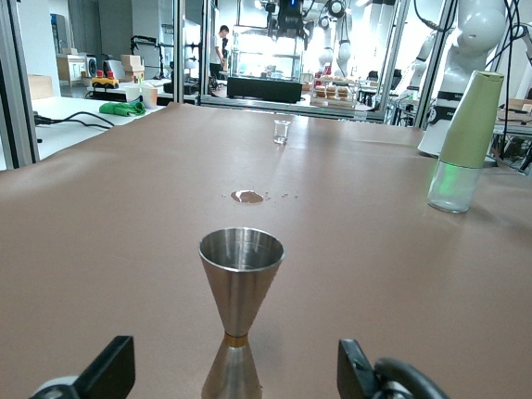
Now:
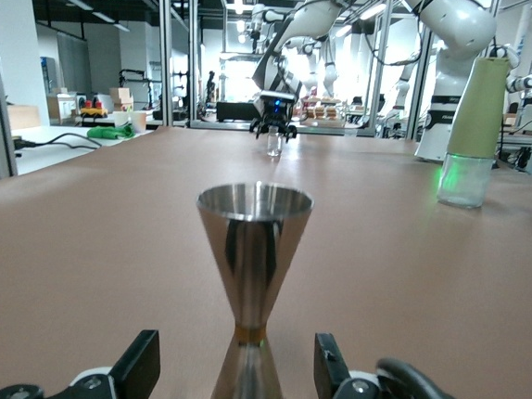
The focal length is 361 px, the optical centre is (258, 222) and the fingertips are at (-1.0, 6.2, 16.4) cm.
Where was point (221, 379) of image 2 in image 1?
[212, 371]
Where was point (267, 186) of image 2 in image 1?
[252, 231]
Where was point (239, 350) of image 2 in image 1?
[227, 351]
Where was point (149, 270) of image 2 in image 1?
[158, 266]
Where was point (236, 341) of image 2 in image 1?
[225, 345]
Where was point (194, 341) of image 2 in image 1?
[193, 334]
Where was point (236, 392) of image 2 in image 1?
[223, 380]
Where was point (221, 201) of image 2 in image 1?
[218, 247]
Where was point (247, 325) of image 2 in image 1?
[234, 334]
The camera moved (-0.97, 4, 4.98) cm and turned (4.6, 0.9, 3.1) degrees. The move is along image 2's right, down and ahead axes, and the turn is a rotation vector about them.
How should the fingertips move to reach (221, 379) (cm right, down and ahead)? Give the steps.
In image 1: (212, 371)
Lens distortion: small
Corrected for the turn = (212, 371) rotated by (-4.6, -0.9, -3.1) degrees = (214, 409)
Disparity in y = 409 - 379 = 30 px
Pixels from centre = 409 - 222 = 187 px
Depth = (focal length · move down - pixels from centre · move ahead) / disparity = (361 · 4 - 187 · 4.98) / 30 = (1444 - 931.26) / 30 = 512.74 / 30 = 17.1 cm
Right of the camera = (x - centre x) · depth / focal length = (221 - 258) · 17.1 / 361 = -1.8 cm
Down from the camera = (y - centre y) · depth / focal length = (379 - 222) · 17.1 / 361 = 7.4 cm
From the fingertips = (right, down, depth) - fingertips = (-1.8, 7.4, 17.1) - (-1.0, 6.2, 16.4) = (-0.8, 1.2, 0.7) cm
Between the fingers? maybe
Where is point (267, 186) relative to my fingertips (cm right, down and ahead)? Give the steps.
In image 1: (252, 231)
Lens distortion: small
Corrected for the turn = (252, 231) rotated by (-4.6, -0.9, -3.1) degrees = (248, 261)
Disparity in y = 261 - 186 = 75 px
Pixels from centre = 261 - 222 = 39 px
Depth = (focal length · move down - pixels from centre · move ahead) / disparity = (361 · 4 - 39 · 4.98) / 75 = (1444 - 194.22) / 75 = 1249.78 / 75 = 16.7 cm
Right of the camera = (x - centre x) · depth / focal length = (267 - 258) · 16.7 / 361 = 0.4 cm
Down from the camera = (y - centre y) · depth / focal length = (186 - 222) · 16.7 / 361 = -1.7 cm
From the fingertips = (right, down, depth) - fingertips = (0.4, -1.7, 16.7) - (-1.0, 6.2, 16.4) = (1.4, -7.9, 0.3) cm
Between the fingers? no
